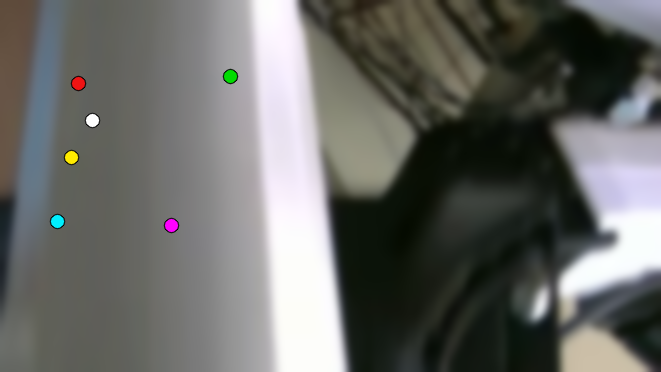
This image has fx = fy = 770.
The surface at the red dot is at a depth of 61 millimeters.
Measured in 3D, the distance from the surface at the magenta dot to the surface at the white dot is 12 millimeters.
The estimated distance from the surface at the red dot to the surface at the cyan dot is 12 millimeters.
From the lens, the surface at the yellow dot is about 58 millimeters away.
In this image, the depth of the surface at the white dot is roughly 59 millimeters.
